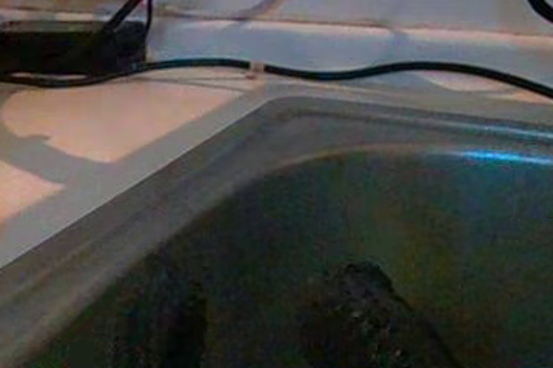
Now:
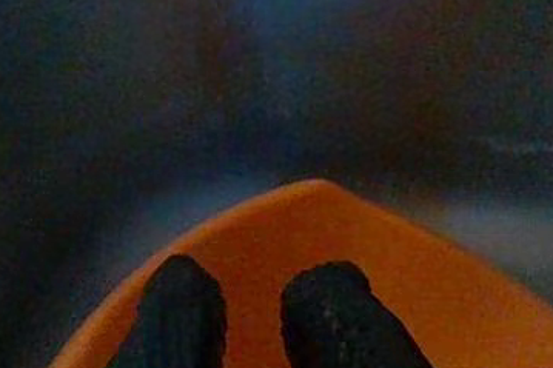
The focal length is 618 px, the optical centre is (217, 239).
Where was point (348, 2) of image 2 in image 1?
[546, 232]
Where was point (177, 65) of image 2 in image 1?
[383, 257]
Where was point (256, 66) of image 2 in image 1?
[451, 270]
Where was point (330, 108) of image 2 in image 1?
[512, 316]
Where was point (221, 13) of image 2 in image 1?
[429, 222]
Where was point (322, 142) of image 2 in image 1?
[500, 345]
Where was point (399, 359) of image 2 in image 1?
on the gripper
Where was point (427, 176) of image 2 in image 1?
out of view
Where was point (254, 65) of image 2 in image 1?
[450, 268]
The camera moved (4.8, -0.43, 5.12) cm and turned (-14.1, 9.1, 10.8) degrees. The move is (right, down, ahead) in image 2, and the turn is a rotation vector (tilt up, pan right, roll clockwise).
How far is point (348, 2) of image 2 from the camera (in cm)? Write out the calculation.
Same point in image 1: (546, 232)
Lens distortion: small
Without the rotation = (546, 232) rotated by (14.1, -9.1, -10.8) degrees = (419, 31)
Disparity in x = 419 - 348 = 71 px
Pixels from centre = 419 - 217 = 202 px
Depth = (focal length * move right - pixels from centre * move ahead) / disparity = (618 * 4.8 - 202 * 5.12) / 71 = (2966.4 - 1034.24) / 71 = 1932.16 / 71 = 27.2 cm
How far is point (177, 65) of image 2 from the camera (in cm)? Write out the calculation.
Same point in image 1: (383, 257)
Lens distortion: small
Without the rotation = (383, 257) rotated by (14.1, -9.1, -10.8) degrees = (271, 82)
Disparity in x = 271 - 177 = 94 px
Pixels from centre = 271 - 217 = 54 px
Depth = (focal length * move right - pixels from centre * move ahead) / disparity = (618 * 4.8 - 54 * 5.12) / 94 = (2966.4 - 276.48) / 94 = 2689.92 / 94 = 28.6 cm
